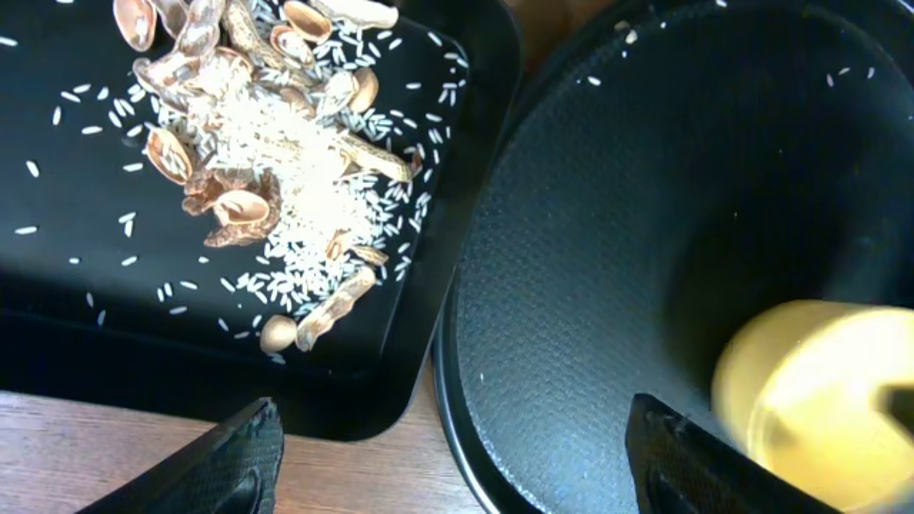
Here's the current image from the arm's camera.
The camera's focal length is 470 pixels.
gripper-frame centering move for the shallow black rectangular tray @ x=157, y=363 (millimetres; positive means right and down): [-128, 55]
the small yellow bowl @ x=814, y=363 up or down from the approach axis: down
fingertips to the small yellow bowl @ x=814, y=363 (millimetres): 251
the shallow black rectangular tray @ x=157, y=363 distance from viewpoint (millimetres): 197
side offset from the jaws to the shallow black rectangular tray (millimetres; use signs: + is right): -128
